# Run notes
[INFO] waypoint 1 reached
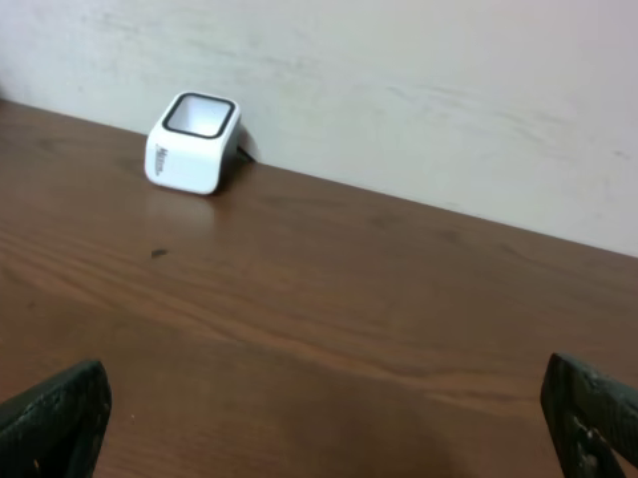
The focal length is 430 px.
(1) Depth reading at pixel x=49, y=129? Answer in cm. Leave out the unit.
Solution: 59
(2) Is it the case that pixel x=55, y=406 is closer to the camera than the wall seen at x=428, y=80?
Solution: yes
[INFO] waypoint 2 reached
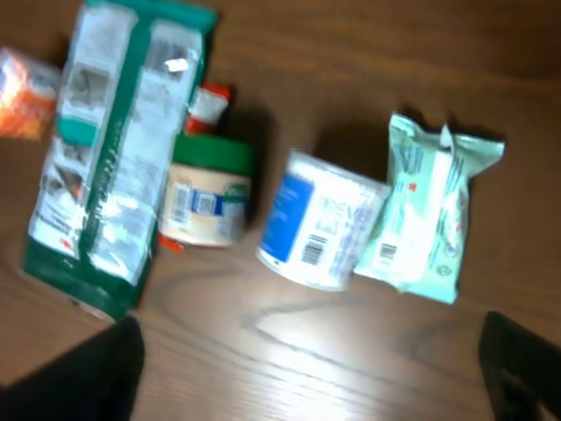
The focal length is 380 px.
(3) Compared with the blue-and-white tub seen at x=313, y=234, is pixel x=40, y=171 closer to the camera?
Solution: no
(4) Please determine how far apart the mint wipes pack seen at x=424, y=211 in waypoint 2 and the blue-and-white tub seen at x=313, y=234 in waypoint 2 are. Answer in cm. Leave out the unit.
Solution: 9
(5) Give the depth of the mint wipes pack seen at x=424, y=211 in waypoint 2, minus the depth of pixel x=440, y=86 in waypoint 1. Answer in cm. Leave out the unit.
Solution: -26
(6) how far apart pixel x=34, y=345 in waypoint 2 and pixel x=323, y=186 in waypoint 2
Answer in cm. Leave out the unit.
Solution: 38
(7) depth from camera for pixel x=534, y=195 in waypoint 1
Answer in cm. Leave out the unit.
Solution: 57
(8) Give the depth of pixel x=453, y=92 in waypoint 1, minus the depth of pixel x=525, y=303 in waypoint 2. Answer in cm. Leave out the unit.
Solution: 25
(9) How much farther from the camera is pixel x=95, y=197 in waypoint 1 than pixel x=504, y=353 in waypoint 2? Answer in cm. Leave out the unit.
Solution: 38
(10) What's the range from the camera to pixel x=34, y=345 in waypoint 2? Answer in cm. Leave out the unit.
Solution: 43
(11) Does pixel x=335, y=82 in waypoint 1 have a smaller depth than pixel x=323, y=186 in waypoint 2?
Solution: no
